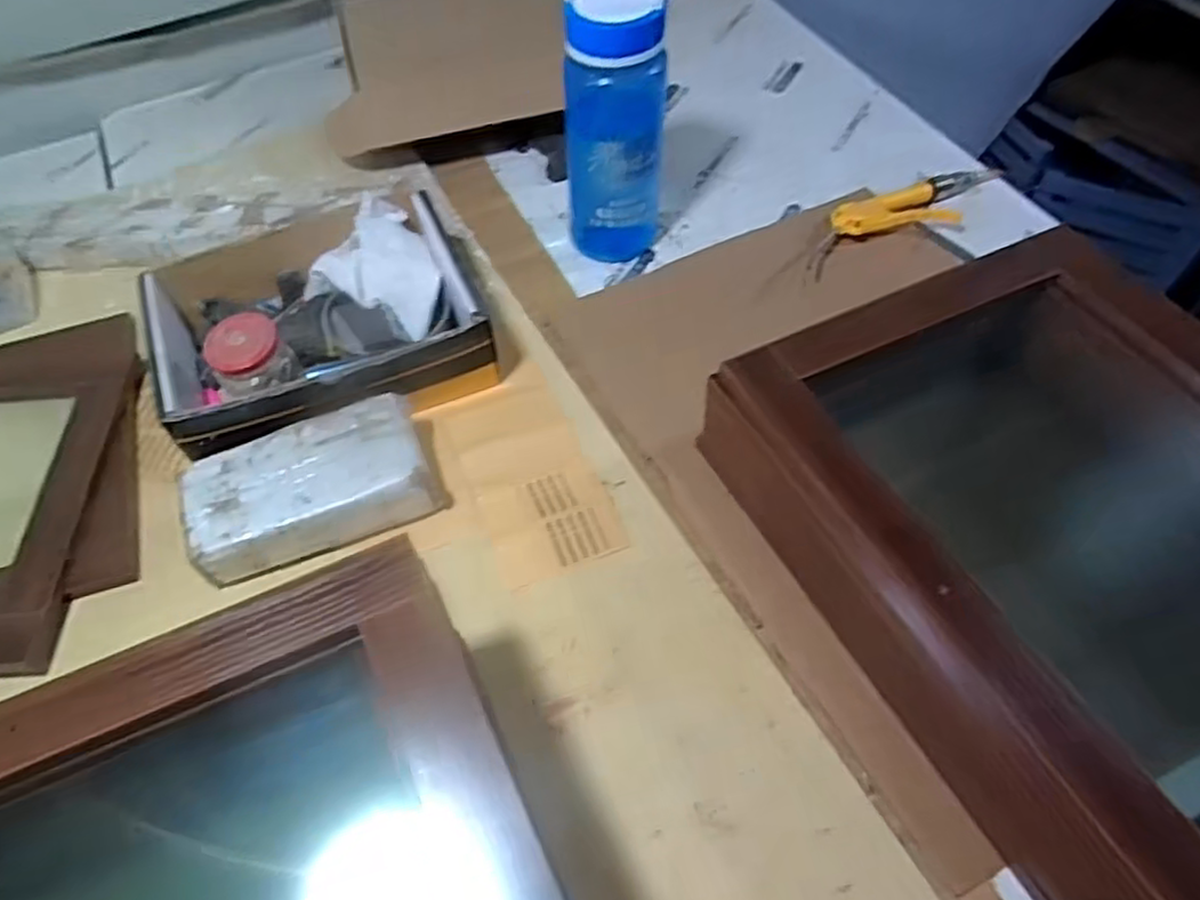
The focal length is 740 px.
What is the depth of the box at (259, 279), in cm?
73.3
